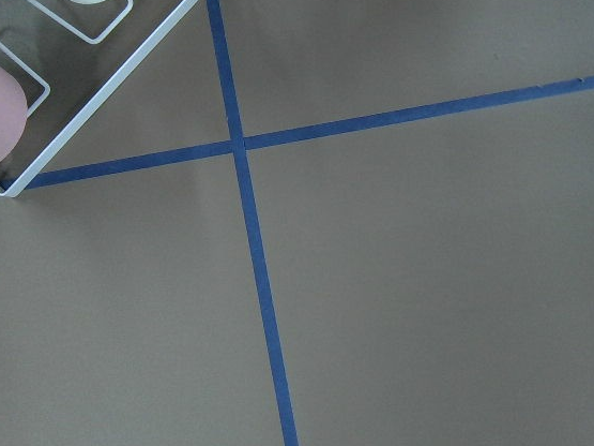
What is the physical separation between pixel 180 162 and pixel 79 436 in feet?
0.711

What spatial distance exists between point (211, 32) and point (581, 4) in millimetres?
287

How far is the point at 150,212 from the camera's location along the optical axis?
378 mm

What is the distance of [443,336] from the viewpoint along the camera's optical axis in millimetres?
371

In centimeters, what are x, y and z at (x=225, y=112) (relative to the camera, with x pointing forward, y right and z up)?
(38.0, -5.4, 8.4)

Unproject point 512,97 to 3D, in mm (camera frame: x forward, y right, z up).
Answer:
(377, 165, 96)

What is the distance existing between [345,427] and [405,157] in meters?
0.208

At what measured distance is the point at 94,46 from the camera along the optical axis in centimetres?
38.2

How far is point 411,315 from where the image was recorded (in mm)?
372

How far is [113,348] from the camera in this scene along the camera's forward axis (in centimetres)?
37.5

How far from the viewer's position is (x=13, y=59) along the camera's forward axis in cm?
36.9

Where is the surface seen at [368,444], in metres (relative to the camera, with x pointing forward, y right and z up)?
(0.369, 0.054, -0.165)

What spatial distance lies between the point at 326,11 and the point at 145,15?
0.138 metres

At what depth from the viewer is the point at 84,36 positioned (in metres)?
0.382

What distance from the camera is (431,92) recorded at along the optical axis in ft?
1.240

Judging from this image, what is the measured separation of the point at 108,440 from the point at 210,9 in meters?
0.332

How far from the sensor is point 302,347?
0.373 m

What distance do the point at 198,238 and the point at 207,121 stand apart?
89mm
